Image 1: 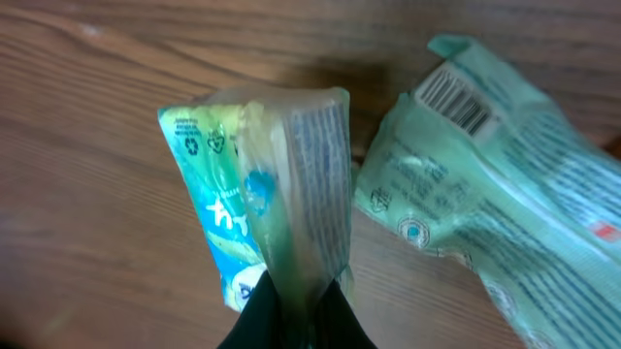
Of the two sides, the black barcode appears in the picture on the right.
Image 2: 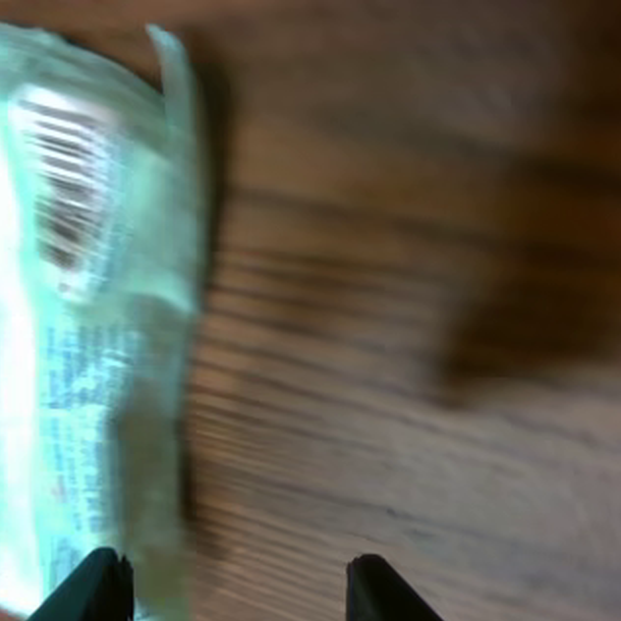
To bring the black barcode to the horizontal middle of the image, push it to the right.
